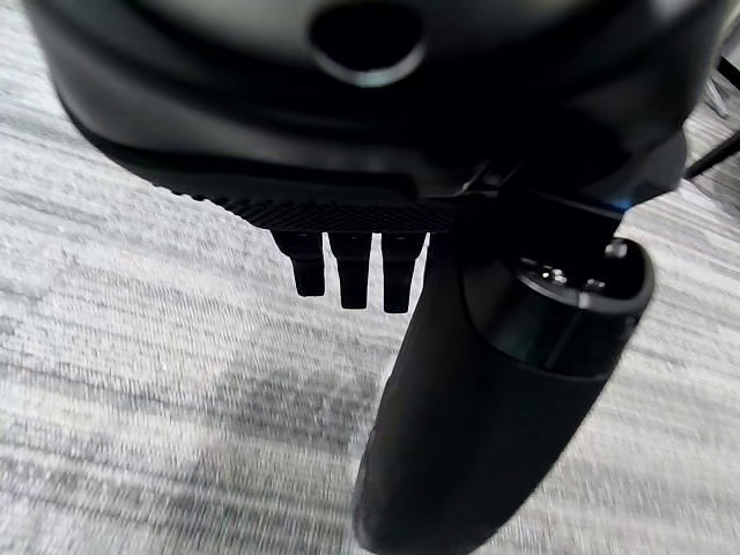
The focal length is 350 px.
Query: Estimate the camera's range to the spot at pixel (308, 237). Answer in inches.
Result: Approximately 4.8 in
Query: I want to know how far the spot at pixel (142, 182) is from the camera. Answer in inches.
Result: Approximately 10.2 in
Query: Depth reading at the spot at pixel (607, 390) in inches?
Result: Approximately 10.2 in
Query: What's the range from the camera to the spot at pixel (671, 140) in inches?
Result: Approximately 2.0 in
